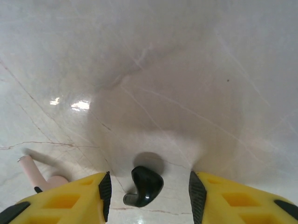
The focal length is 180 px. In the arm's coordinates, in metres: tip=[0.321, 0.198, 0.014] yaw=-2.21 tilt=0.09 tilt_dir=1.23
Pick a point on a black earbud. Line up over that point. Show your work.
Black earbud: pixel (144, 186)
Going straight down, the gripper lands at: (149, 181)
Gap right in the picture ≈ -0.003 m
Gap up in the picture ≈ 0.002 m
Picture right, in the arm's axes = (cos(yaw), sin(yaw)) = (cos(-2.21), sin(-2.21)) = (-0.597, -0.803)
Picture up, in the arm's axes = (-sin(yaw), cos(yaw)) = (0.803, -0.597)
Move = gap right * picture right + gap up * picture up = -0.003 * (-0.597, -0.803) + 0.002 * (0.803, -0.597) = (0.003, 0.001) m
Target = tip + move = (0.321, 0.198) + (0.003, 0.001) = (0.324, 0.199) m
Length of the move = sqrt(0.003^2 + 0.001^2) = 0.003 m
Already lined up (within 0.02 m)? 0.003 < 0.02, so yes
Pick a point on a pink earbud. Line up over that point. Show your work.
Pink earbud: pixel (35, 175)
Going straight down, the gripper lands at: (149, 181)
Gap right in the picture ≈ -0.060 m
Gap up in the picture ≈ 0.003 m
Picture right, in the arm's axes = (cos(yaw), sin(yaw)) = (cos(-2.21), sin(-2.21)) = (-0.597, -0.803)
Picture up, in the arm's axes = (-sin(yaw), cos(yaw)) = (0.803, -0.597)
Move = gap right * picture right + gap up * picture up = -0.060 * (-0.597, -0.803) + 0.003 * (0.803, -0.597) = (0.038, 0.046) m
Target = tip + move = (0.321, 0.198) + (0.038, 0.046) = (0.359, 0.244) m
Length of the move = sqrt(0.038^2 + 0.046^2) = 0.060 m
Already lined up (within 0.02 m)? 0.060 >= 0.02, so no
